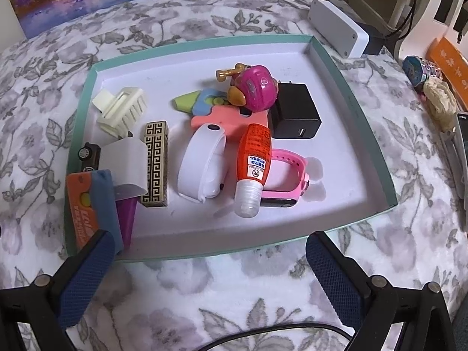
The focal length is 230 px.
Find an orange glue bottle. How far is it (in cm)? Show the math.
Pixel: (255, 144)
Opposite edges: (236, 169), (268, 172)
Size in pixels = sqrt((268 - 236)**2 + (172 - 169)**2) = 32 px
Physical size ~ 2.4 cm
Distance from the camera = focal length * physical size / size in pixels = 230 * 2.4 / 32 = 17.2 cm
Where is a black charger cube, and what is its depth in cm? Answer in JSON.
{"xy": [292, 115], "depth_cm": 19.3}
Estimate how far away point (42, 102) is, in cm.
27.6
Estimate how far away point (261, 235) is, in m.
0.181
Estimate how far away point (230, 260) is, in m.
0.176
